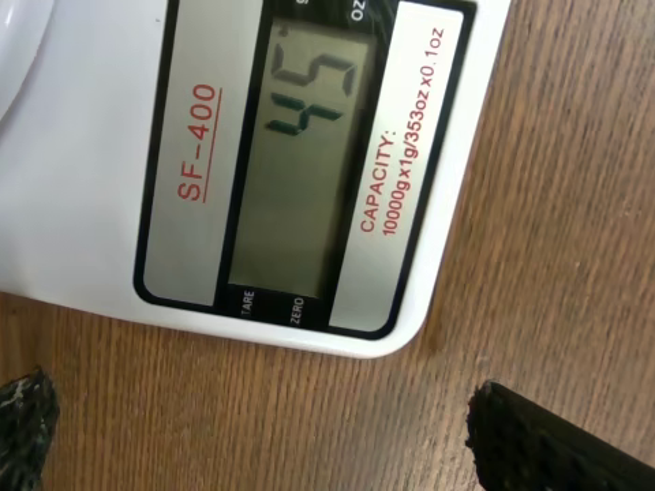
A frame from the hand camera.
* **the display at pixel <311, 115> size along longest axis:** 2 in.
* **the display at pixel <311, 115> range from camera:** 3 in.
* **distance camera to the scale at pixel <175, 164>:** 3 in.
